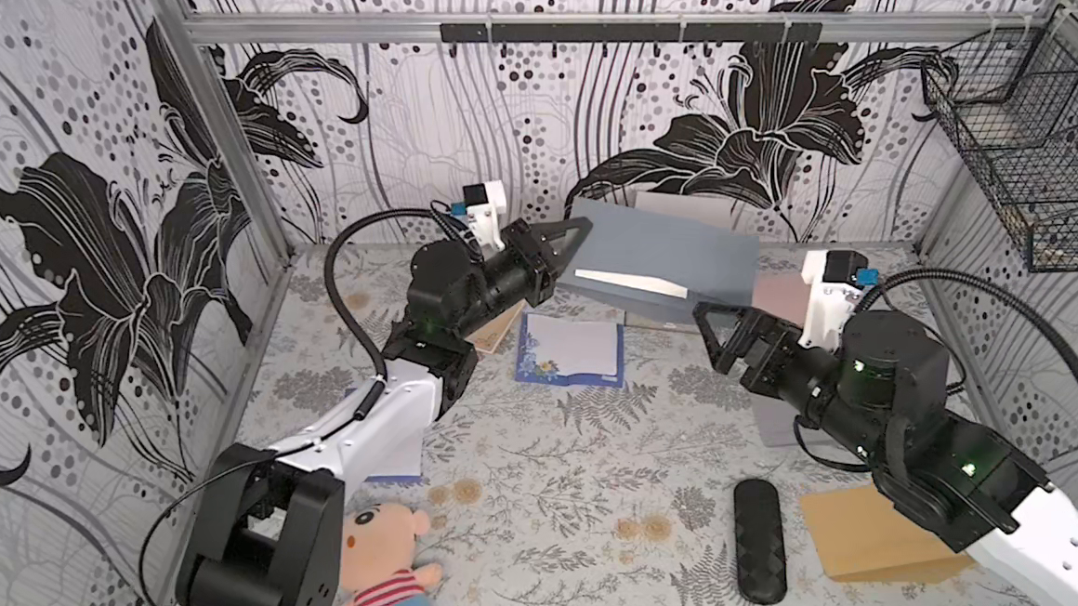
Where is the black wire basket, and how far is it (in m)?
(1062, 139), 0.912 m
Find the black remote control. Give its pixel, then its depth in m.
(756, 500), 0.907 m
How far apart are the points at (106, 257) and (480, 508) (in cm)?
55.6
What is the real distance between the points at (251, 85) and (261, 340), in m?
0.417
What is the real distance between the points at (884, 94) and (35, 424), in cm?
118.5
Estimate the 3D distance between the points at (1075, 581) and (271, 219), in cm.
118.5
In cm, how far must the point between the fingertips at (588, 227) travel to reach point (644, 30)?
34.3
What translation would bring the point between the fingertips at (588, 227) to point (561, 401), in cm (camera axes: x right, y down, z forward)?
-3.4, 23.3, 25.3
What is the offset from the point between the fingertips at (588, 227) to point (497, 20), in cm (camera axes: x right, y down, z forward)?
-12.1, -30.4, 15.9
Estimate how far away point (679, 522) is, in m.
0.911
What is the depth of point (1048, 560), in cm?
44.2
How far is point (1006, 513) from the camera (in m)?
0.461
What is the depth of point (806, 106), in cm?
106.8
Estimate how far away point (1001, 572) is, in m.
0.474
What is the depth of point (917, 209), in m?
1.216
